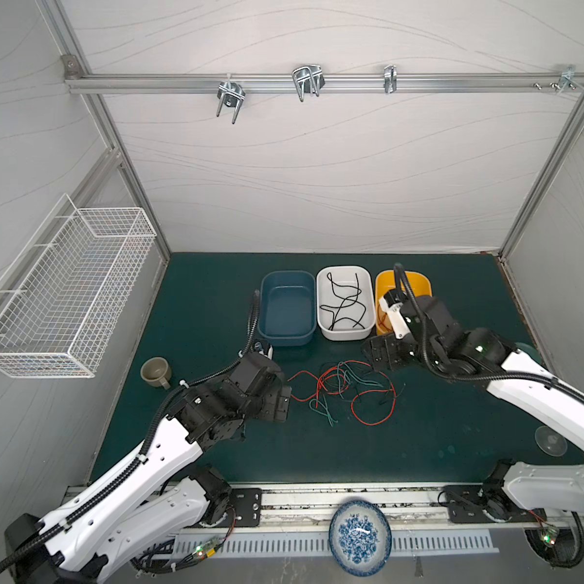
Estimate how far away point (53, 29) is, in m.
0.733
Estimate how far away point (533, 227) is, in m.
1.129
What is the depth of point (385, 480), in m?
0.784
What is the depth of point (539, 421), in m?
0.490
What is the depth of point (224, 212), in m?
1.116
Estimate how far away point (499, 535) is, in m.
0.726
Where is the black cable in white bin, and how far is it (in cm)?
(353, 300), 109.4 cm
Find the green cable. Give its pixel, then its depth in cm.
(321, 408), 88.5 cm
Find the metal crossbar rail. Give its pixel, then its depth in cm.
(292, 83), 68.4 cm
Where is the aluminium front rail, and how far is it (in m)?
(280, 505), 0.762 m
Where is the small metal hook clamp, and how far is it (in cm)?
(390, 83), 79.3 cm
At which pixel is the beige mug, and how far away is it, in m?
(155, 371), 0.930 m
